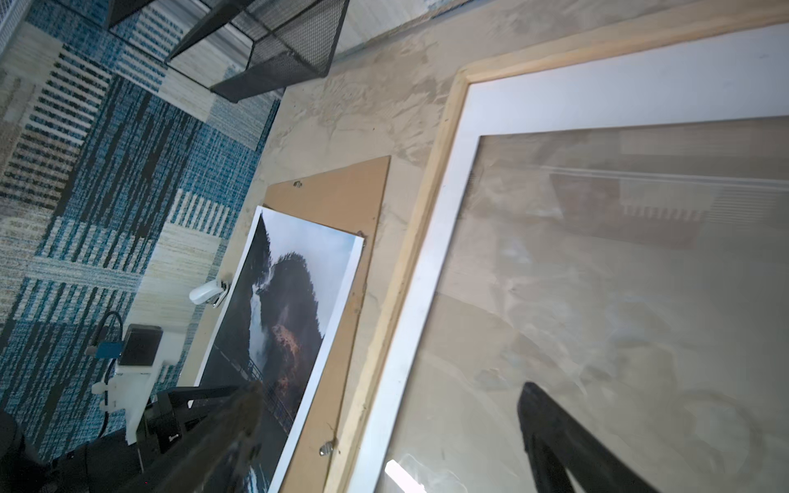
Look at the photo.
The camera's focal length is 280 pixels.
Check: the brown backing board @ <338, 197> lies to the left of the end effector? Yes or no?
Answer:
yes
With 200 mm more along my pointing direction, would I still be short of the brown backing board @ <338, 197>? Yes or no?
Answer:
yes
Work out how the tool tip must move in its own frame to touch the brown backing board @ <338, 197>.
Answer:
left by 64 mm, down by 27 mm, forward by 290 mm
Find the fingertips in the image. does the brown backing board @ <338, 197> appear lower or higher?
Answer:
higher
